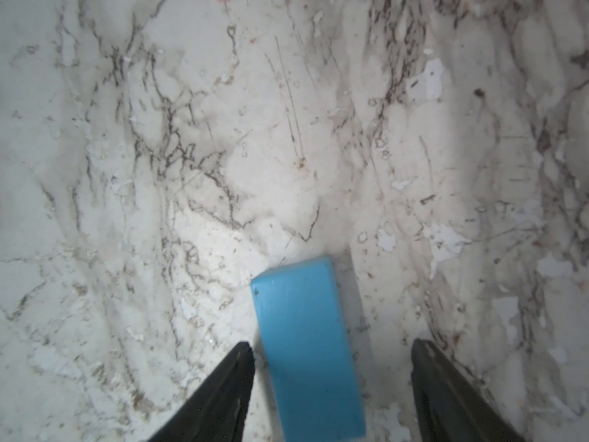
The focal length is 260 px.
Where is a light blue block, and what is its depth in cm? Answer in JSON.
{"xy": [298, 310], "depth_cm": 8.7}
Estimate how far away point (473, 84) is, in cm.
9.9
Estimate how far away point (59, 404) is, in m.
0.107
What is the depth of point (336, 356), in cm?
8.6
